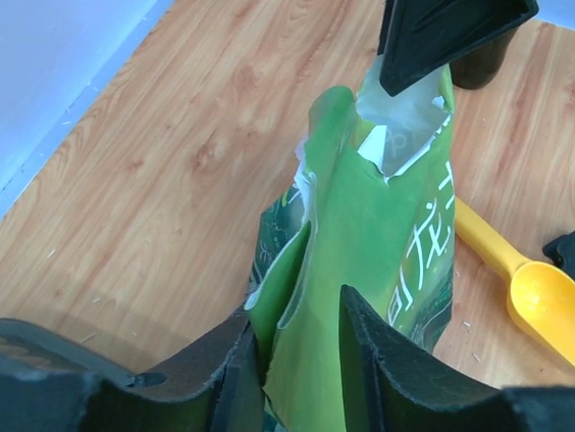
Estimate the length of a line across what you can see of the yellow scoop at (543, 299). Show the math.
Real size ≈ 6.2 cm
Edge pixels: (522, 329), (563, 272)
Apparent size = √((563 - 522)² + (329 - 272)²) = 70 px
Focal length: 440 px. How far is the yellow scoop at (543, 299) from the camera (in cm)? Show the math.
Depth = focal length × real size / apparent size = 440 × 6.2 / 70 = 39.0 cm
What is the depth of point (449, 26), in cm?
21.0
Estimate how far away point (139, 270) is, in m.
0.42
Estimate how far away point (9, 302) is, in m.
0.40
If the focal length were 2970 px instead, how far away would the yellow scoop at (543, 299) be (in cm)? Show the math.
Depth = focal length × real size / apparent size = 2970 × 6.2 / 70 = 263.1 cm
